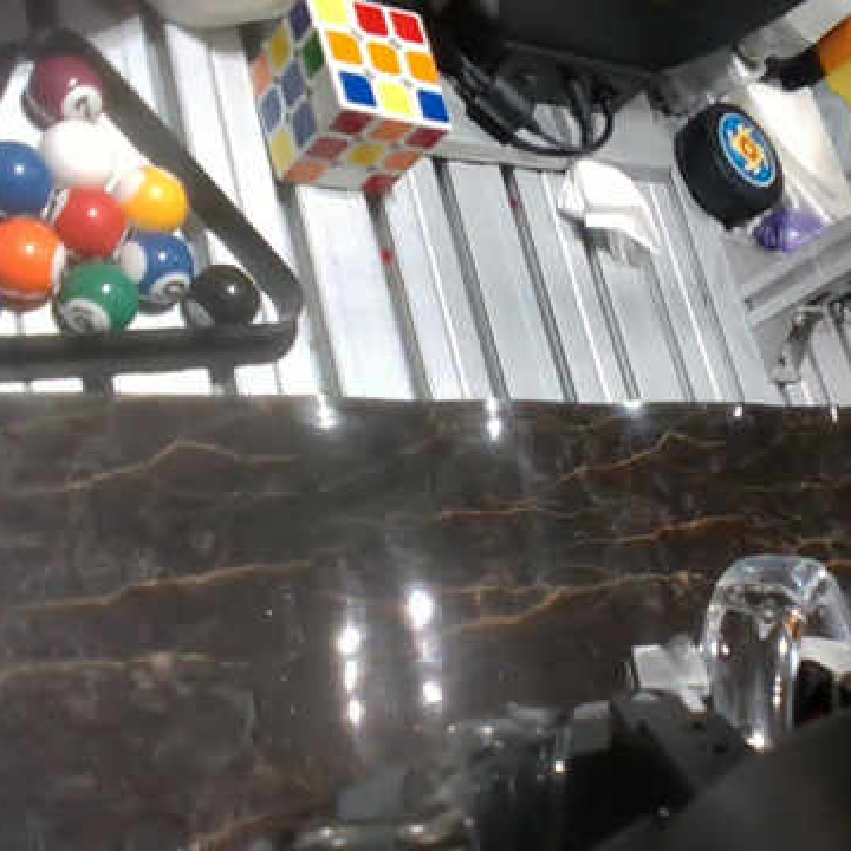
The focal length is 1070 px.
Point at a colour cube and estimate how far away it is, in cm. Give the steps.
Pixel: (355, 117)
Opposite edges: (256, 96), (443, 96)
Span in the image = 443 - 256 = 187 px
Actual span ≈ 7.9 cm
Depth = focal length · actual span / span in the image = 1070 · 7.9 / 187 = 45.2 cm
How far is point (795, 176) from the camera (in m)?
0.70
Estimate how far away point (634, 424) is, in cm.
53.4
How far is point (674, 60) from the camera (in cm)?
58.9
